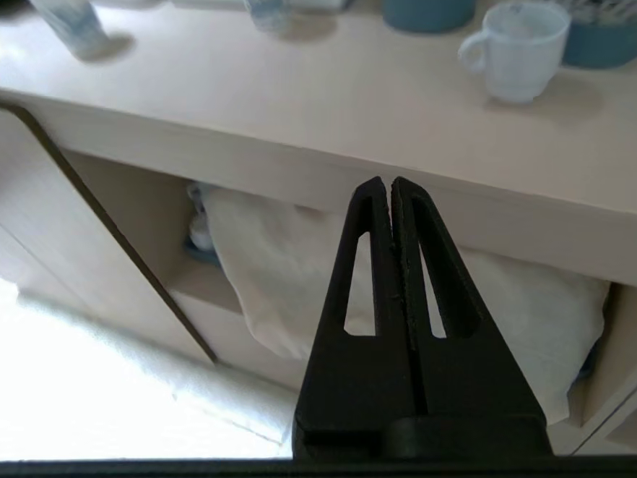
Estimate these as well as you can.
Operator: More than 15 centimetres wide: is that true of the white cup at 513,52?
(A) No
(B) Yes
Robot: (A) No
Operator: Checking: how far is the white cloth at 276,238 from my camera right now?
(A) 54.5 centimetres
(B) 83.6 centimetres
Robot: (B) 83.6 centimetres
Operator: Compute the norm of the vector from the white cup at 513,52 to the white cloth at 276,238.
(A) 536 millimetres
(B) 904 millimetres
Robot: (A) 536 millimetres
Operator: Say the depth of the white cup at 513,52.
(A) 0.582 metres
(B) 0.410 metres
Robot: (B) 0.410 metres
